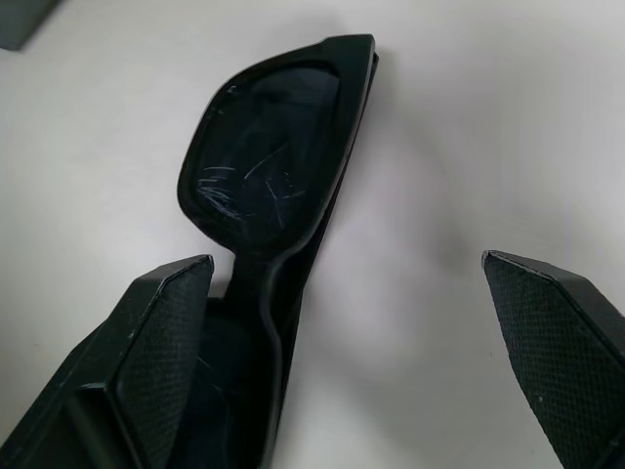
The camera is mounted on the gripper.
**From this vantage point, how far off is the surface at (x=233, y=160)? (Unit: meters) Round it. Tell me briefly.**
Close to 0.12 m.

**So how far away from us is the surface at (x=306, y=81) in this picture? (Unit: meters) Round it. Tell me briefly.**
About 0.12 m.

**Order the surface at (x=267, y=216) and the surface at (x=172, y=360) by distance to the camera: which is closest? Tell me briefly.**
the surface at (x=172, y=360)

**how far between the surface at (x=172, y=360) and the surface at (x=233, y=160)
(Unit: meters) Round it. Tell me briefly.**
Somewhere around 0.06 m.

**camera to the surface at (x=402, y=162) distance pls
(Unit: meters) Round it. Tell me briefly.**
Estimated at 0.12 m.

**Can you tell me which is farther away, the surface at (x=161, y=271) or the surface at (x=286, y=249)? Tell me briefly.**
It's the surface at (x=286, y=249).

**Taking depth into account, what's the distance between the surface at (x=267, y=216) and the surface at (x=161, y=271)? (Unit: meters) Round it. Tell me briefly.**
Around 0.04 m, point to point.

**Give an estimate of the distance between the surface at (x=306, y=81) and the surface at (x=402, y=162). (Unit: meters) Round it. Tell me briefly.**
Somewhere around 0.04 m.

